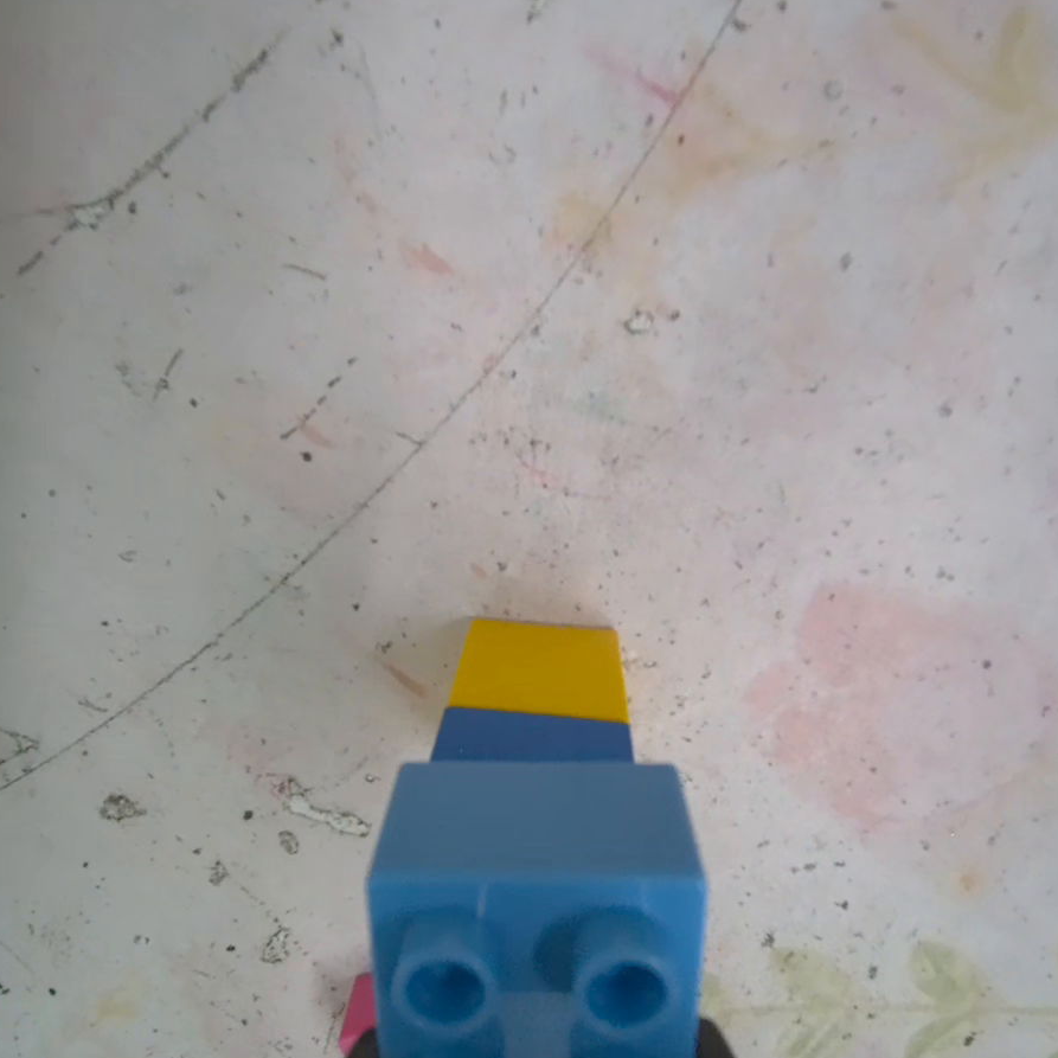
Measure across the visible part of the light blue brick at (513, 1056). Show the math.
Physical span ~ 3.0 cm
Edge pixels: (382, 1056), (693, 1056)
Apparent span = 693 - 382 = 311 px
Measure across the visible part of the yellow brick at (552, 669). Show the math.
Physical span ~ 3.1 cm
Edge pixels: (461, 661), (623, 676)
Apparent span = sqrt((623 - 461)**2 + (676 - 661)**2) = 163 px
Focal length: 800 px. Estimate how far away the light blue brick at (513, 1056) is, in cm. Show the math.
Distance = focal length * physical span / apparent span = 800 * 3.0 / 311 = 7.7 cm
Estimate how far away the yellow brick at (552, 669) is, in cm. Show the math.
Distance = focal length * physical span / apparent span = 800 * 3.1 / 163 = 15.2 cm
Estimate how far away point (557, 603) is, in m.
0.17
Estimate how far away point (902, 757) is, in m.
0.18
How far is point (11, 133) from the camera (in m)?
0.14
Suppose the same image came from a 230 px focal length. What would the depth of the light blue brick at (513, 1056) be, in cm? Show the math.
Distance = focal length * physical span / apparent span = 230 * 3.0 / 311 = 2.2 cm
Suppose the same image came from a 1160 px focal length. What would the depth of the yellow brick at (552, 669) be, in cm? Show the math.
Distance = focal length * physical span / apparent span = 1160 * 3.1 / 163 = 22.1 cm
